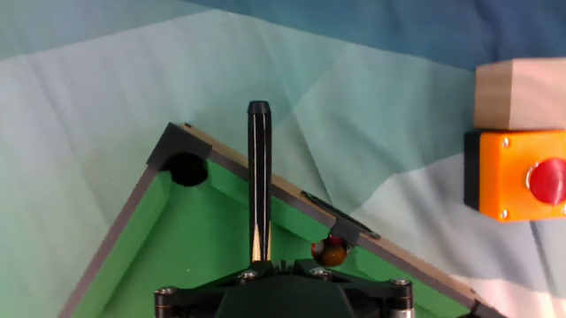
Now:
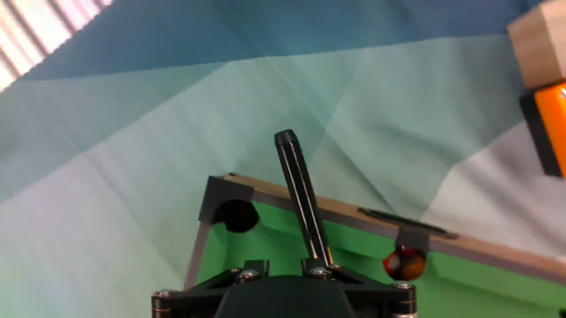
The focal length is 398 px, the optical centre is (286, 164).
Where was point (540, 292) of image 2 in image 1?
[434, 302]
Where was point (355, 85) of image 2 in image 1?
[331, 75]
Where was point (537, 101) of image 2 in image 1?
[481, 141]
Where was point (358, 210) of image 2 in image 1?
[302, 194]
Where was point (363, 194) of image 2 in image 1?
[308, 179]
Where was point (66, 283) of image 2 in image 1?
out of view
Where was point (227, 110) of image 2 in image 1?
[199, 59]
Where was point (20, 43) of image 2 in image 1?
out of view
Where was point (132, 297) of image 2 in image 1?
[44, 220]
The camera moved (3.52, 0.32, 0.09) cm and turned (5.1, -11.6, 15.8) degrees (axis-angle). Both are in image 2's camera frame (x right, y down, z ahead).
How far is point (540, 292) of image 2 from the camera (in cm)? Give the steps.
Match in image 1: (434, 302)
Lens distortion: small
Without the rotation = (434, 302) rotated by (-5.1, 11.6, -15.8) degrees = (585, 296)
Disparity in x = 585 - 540 = 45 px
Pixels from centre = 585 - 286 = 299 px
Depth = (focal length * move right - pixels from centre * move ahead) / disparity = (398 * 3.52 - 299 * 0.09) / 45 = (1400.96 - 26.91) / 45 = 1374.05 / 45 = 30.5 cm
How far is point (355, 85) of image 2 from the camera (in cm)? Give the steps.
Match in image 1: (331, 75)
Lens distortion: small
Without the rotation = (331, 75) rotated by (-5.1, 11.6, -15.8) degrees = (391, 88)
Disparity in x = 391 - 355 = 36 px
Pixels from centre = 391 - 286 = 105 px
Depth = (focal length * move right - pixels from centre * move ahead) / disparity = (398 * 3.52 - 105 * 0.09) / 36 = (1400.96 - 9.45) / 36 = 1391.51 / 36 = 38.7 cm
